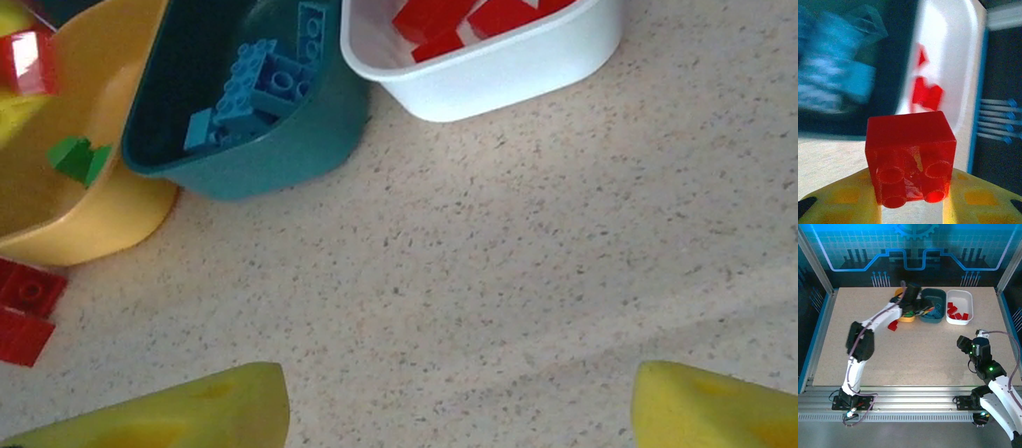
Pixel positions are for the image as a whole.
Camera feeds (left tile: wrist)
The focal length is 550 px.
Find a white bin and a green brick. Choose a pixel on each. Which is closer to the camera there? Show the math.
White bin: at (505, 90), depth ≈ 30.5 cm
Green brick: at (79, 156), depth ≈ 45.3 cm
Depths: 30.5 < 45.3
Answer: white bin
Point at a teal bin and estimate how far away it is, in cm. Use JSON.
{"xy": [267, 167], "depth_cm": 33.4}
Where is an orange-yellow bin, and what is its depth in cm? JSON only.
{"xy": [98, 224], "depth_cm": 36.5}
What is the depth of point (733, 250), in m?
0.238
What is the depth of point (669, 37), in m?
0.305
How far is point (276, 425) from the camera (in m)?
0.089
